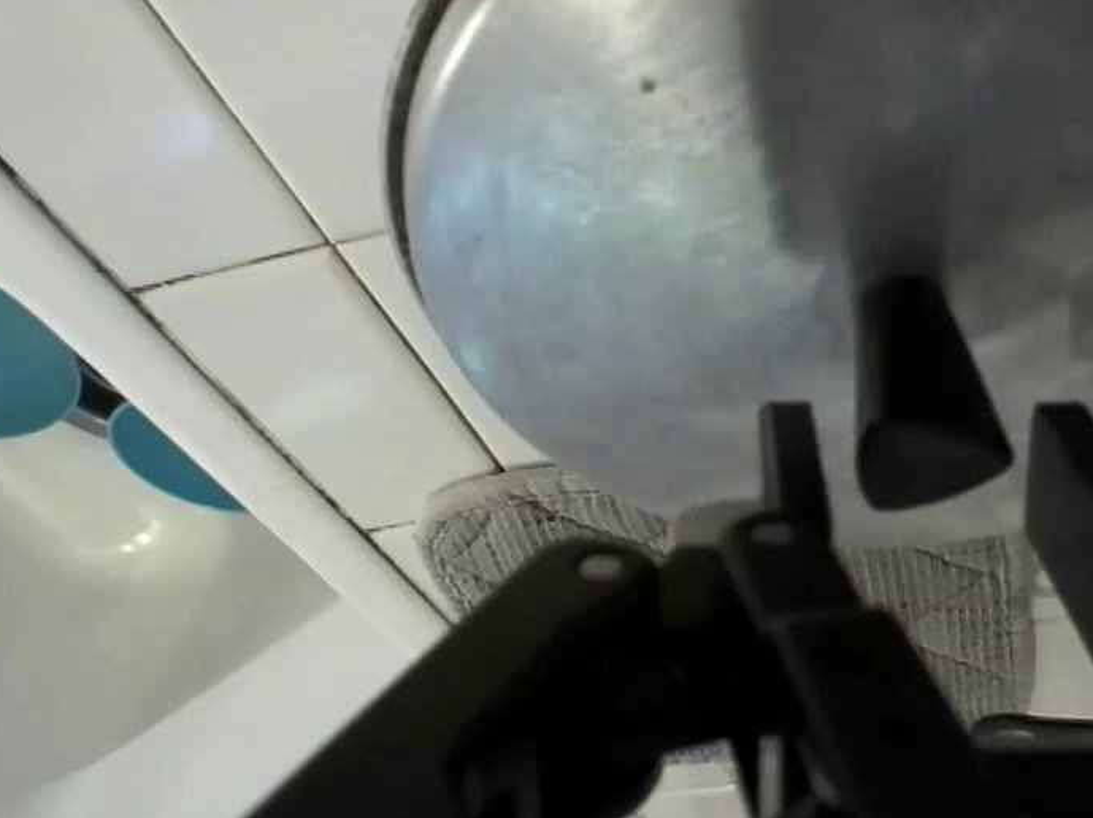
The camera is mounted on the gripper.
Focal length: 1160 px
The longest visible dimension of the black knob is 4 cm.
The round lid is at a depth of 18 cm.
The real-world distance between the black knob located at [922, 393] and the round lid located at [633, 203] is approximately 5 cm.
